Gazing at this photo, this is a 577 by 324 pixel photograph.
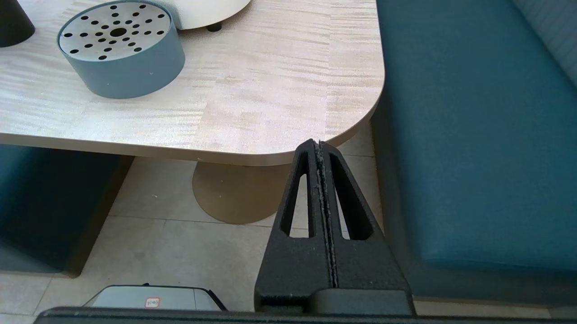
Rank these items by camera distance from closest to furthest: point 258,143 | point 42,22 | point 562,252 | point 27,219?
1. point 258,143
2. point 42,22
3. point 562,252
4. point 27,219

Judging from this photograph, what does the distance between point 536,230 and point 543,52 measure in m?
0.556

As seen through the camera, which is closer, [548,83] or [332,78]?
[332,78]

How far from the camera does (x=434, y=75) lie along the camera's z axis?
0.744 m

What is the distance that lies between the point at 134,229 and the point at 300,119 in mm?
917

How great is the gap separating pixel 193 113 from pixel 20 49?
0.899 ft

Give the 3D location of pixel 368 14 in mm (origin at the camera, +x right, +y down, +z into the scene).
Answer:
(107, -204, 395)

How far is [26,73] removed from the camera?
0.348 m

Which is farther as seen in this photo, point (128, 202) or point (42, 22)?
point (128, 202)

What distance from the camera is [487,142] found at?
62.5 centimetres

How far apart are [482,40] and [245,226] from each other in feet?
2.963

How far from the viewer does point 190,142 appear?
0.283 m

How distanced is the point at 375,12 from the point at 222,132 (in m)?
0.279

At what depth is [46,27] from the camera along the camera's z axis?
401 mm

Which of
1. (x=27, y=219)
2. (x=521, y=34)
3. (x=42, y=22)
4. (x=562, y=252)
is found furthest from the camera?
(x=521, y=34)

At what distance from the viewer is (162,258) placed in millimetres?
931

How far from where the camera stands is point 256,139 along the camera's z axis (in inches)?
11.07

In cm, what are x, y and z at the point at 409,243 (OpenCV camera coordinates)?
(23.7, 15.7, 58.1)

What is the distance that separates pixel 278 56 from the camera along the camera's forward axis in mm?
351

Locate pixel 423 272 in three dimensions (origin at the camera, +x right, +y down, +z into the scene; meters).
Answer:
(0.266, 0.214, 0.578)

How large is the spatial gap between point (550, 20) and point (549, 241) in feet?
2.207

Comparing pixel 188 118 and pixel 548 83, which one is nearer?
pixel 188 118

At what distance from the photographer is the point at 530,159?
23.58 inches
